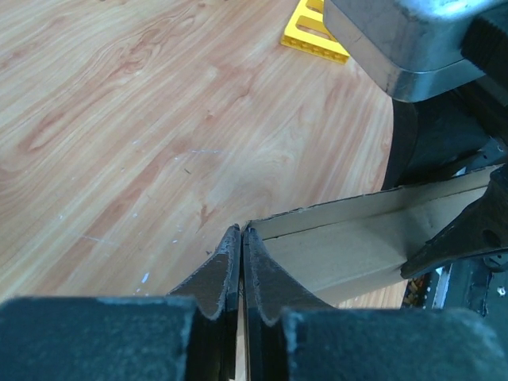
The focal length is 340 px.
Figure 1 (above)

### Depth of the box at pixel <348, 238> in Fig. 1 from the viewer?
18 cm

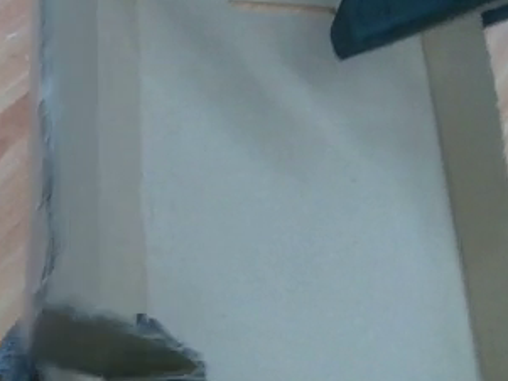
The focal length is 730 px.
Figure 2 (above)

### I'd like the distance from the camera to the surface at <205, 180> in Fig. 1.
32 cm

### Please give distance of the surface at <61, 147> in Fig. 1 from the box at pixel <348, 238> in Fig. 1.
26 cm

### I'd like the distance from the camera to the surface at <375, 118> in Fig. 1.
44 cm

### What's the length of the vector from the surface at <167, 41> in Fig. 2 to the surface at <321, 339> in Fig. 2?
14 cm

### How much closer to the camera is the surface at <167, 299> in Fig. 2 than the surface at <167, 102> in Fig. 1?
9 cm

